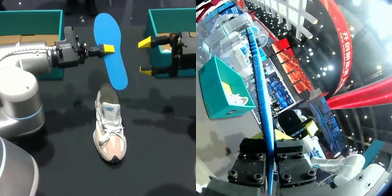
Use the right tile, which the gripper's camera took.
Let me know the depth of point (279, 80). -> 667 centimetres
Let me know the depth of point (250, 137). -> 56 centimetres
Let me know the depth of point (231, 136). -> 36 centimetres
Let me know the depth of point (284, 26). -> 598 centimetres
Let me know the depth of point (286, 18). -> 485 centimetres
Let me know the depth of point (224, 166). -> 20 centimetres
How far is it from point (250, 137) over to point (286, 18)? -> 748 centimetres
